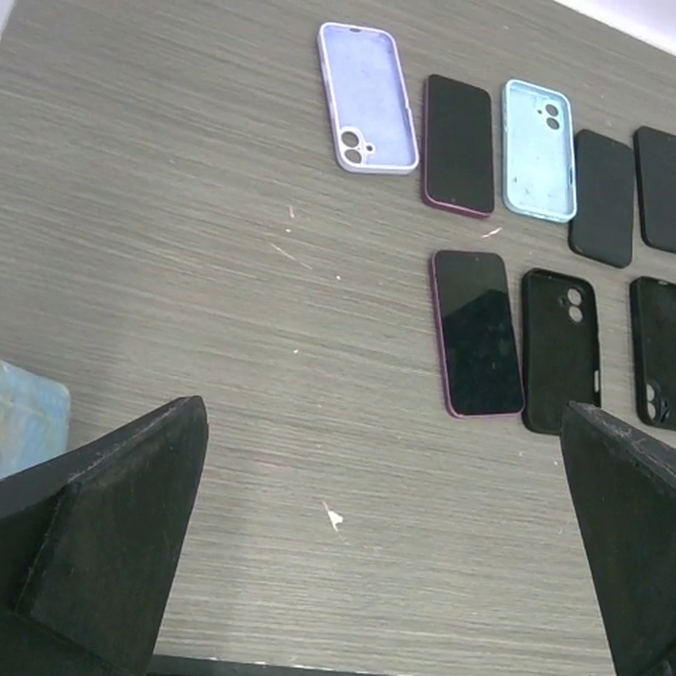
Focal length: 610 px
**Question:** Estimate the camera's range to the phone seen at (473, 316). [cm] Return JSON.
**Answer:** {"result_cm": 52.6}

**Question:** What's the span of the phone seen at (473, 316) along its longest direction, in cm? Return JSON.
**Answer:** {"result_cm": 14.5}

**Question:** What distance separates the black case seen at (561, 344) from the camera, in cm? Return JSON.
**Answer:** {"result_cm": 55.2}

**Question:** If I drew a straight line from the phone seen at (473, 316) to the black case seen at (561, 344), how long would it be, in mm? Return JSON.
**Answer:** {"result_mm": 91}

